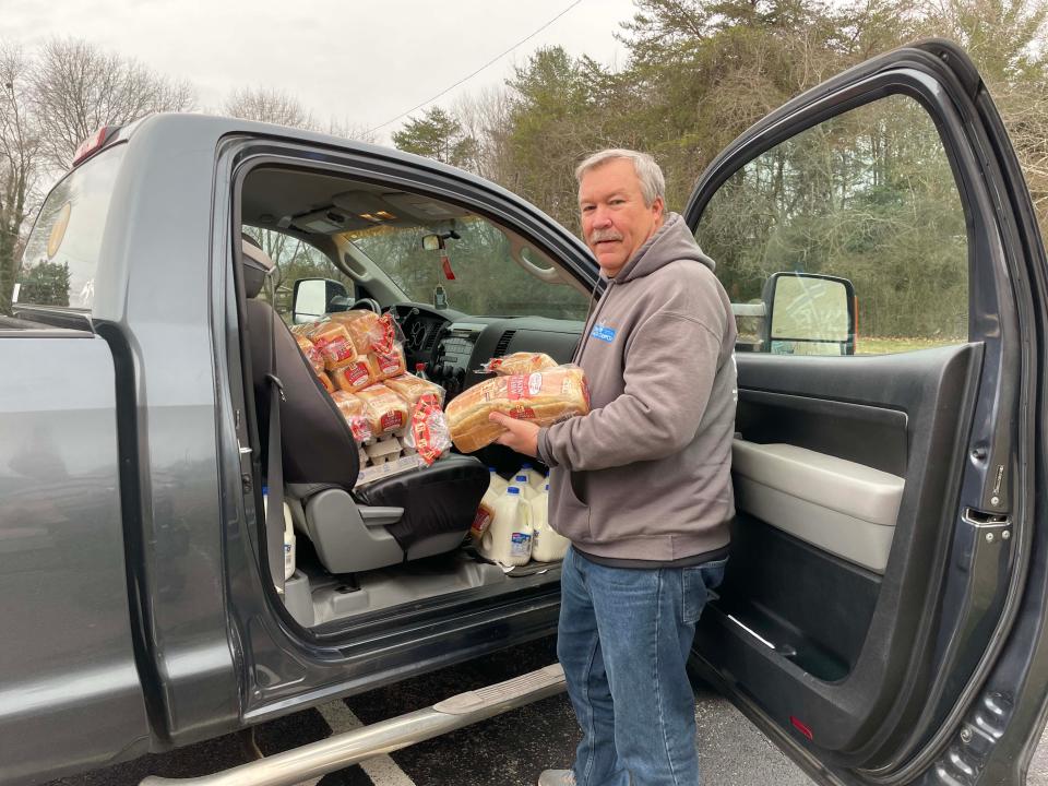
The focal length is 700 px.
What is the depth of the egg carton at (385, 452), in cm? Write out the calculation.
Edge pixels: (365, 462), (402, 447)
True size ≈ 14.3 cm
Size in pixels = √((402 − 365)² + (462 − 447)²) = 40 px
Depth = focal length × true size ÷ size in pixels = 700 × 14.3 ÷ 40 = 250.2 cm
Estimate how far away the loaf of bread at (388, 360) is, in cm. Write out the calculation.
Edge pixels: (373, 367), (405, 357)
True size ≈ 13.1 cm
Size in pixels = √((405 − 373)² + (367 − 357)²) = 34 px
Depth = focal length × true size ÷ size in pixels = 700 × 13.1 ÷ 34 = 269.7 cm
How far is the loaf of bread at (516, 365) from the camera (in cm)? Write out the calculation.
Edge pixels: (483, 368), (557, 363)
True size ≈ 20.2 cm
Size in pixels = √((557 − 483)² + (368 − 363)²) = 74 px
Depth = focal length × true size ÷ size in pixels = 700 × 20.2 ÷ 74 = 191.1 cm
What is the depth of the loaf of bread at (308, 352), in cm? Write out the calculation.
Edge pixels: (296, 329), (323, 373)
True size ≈ 18.5 cm
Size in pixels = √((323 − 296)² + (373 − 329)²) = 52 px
Depth = focal length × true size ÷ size in pixels = 700 × 18.5 ÷ 52 = 249.0 cm
